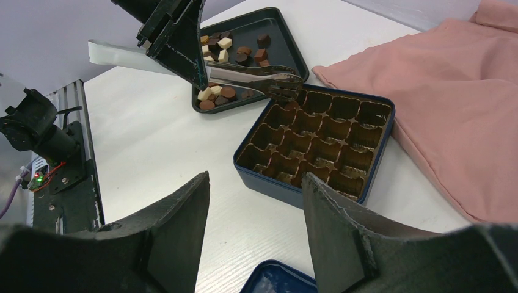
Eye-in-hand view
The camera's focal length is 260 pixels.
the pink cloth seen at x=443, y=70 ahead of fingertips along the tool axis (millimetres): 266
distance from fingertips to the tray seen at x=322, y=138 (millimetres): 275
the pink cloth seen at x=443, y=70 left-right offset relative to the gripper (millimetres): right by 288
